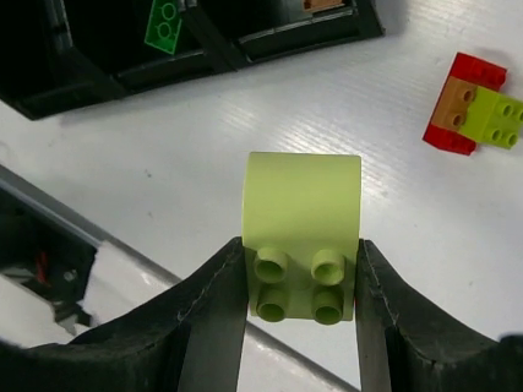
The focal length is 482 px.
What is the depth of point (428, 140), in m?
0.33
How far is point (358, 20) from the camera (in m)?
0.32
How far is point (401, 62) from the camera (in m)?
0.35
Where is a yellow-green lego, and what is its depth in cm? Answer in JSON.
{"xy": [303, 234], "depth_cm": 12.9}
